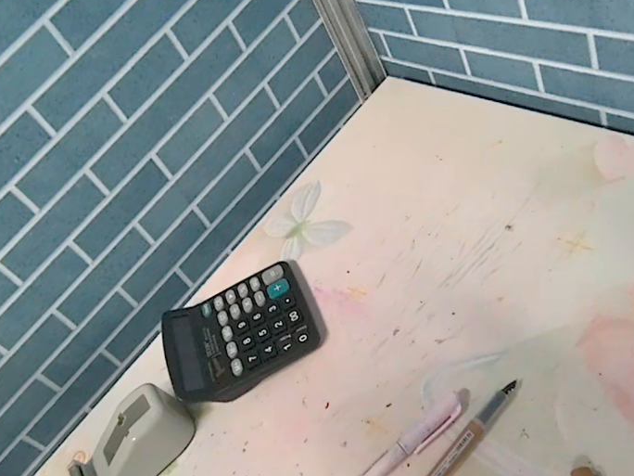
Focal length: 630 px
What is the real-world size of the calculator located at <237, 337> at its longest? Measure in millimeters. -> About 154 mm, I think.
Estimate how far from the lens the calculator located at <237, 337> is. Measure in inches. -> Approximately 24.2 in.
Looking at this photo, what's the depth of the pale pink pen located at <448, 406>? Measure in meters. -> Maybe 0.487 m.
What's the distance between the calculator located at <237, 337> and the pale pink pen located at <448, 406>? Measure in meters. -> Somewhere around 0.219 m.
